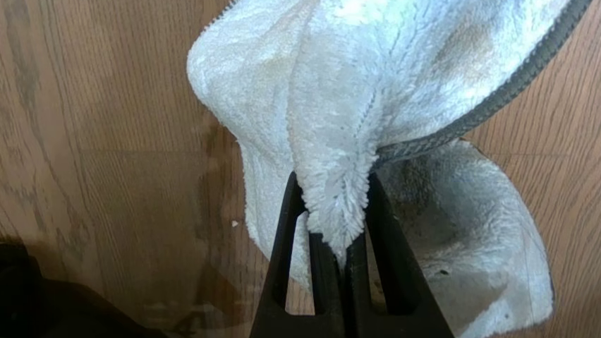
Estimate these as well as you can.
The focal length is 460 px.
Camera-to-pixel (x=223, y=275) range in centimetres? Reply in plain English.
The camera is 51.4 cm from pixel (x=223, y=275).
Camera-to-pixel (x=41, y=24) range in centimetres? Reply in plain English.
The camera is 42.0 cm from pixel (x=41, y=24).
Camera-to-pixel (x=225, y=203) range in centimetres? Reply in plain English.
The camera is 48.3 cm from pixel (x=225, y=203).
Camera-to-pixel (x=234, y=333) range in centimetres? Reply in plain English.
The camera is 54.3 cm from pixel (x=234, y=333).
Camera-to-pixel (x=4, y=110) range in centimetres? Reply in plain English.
The camera is 44.8 cm from pixel (x=4, y=110).
